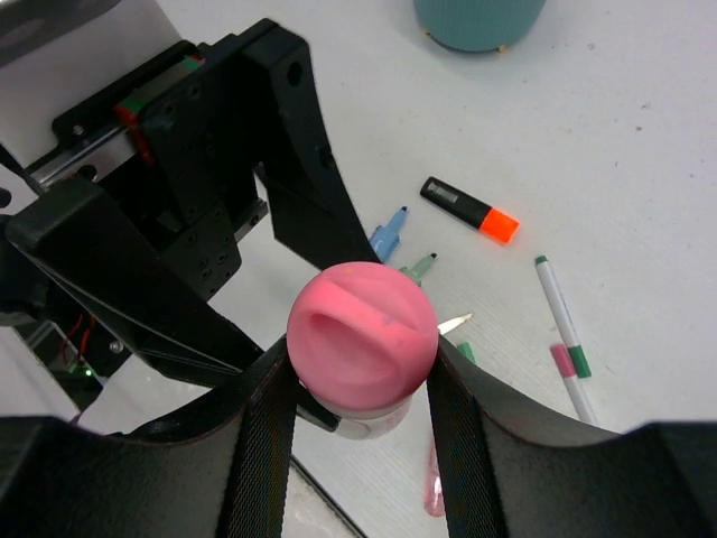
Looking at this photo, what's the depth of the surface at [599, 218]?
The distance from the camera to the surface at [599, 218] is 44.4 centimetres.

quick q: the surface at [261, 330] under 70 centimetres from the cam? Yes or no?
yes

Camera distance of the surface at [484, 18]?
The surface at [484, 18] sits 42.5 centimetres from the camera.

